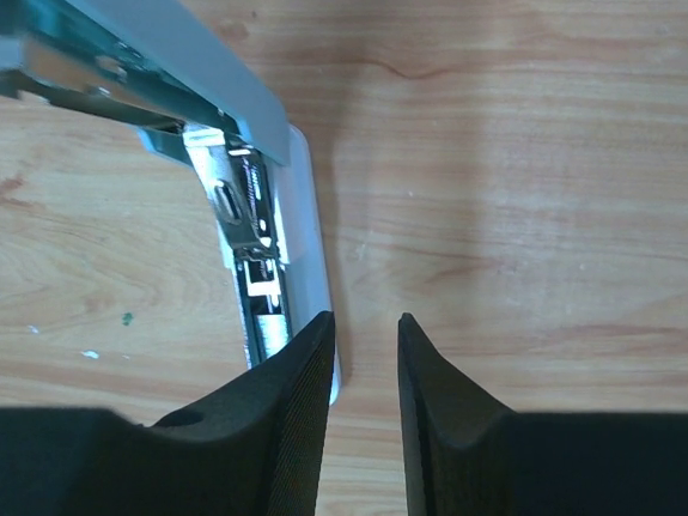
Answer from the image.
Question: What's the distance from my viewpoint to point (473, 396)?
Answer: It's 8.5 centimetres away.

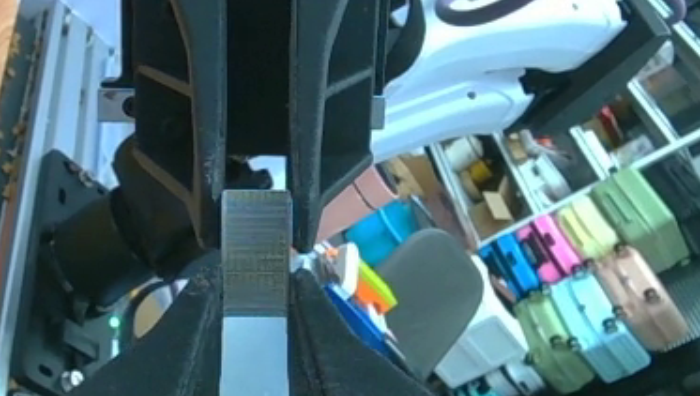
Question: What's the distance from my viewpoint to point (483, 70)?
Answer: It's 45.8 centimetres away.

